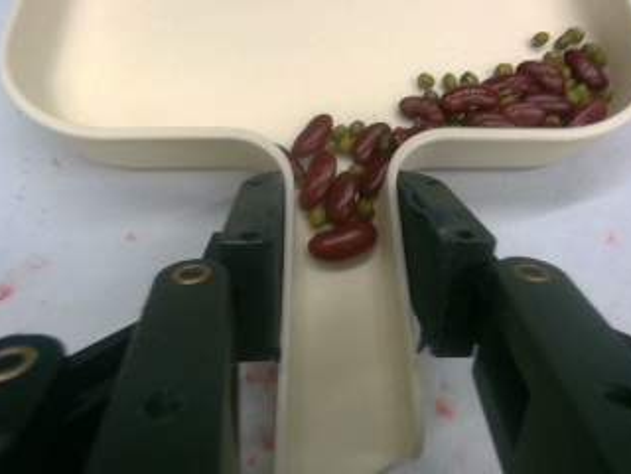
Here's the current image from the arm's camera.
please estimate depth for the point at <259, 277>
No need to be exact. 7 cm
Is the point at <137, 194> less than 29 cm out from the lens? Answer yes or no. yes
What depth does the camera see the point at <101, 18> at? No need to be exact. 13 cm
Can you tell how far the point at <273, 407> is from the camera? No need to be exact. 9 cm
